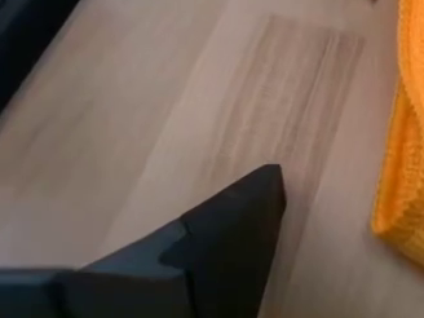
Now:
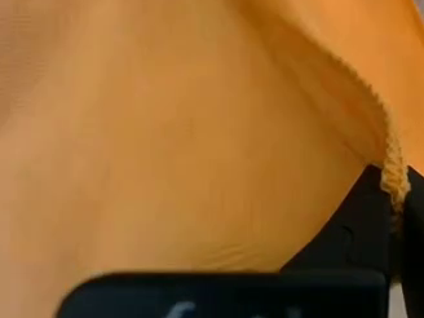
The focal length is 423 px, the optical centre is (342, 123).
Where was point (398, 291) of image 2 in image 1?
on the gripper
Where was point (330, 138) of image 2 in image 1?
out of view
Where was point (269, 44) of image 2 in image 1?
out of view
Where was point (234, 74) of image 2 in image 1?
out of view
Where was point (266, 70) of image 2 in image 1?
out of view
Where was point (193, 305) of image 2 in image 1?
on the gripper
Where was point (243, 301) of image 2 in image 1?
on the gripper
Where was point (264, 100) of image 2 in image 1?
out of view
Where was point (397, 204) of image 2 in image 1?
on the gripper
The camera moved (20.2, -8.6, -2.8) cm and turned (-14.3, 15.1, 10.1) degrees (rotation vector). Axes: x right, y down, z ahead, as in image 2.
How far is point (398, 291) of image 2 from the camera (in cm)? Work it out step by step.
In image 1: it moves with the camera, so can't triangulate
Depth ~ 7.8 cm
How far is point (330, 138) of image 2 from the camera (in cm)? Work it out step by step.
In image 1: out of view, so can't triangulate
Depth ~ 17.9 cm
